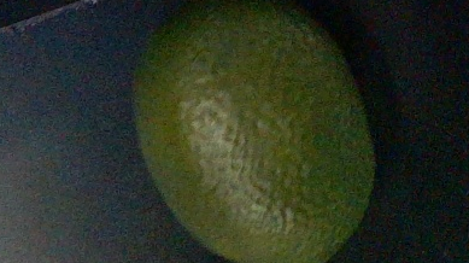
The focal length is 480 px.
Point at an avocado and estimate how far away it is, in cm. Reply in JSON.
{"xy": [253, 134], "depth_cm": 11.4}
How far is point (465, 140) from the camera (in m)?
0.170
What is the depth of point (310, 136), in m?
0.116
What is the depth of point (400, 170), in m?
0.170
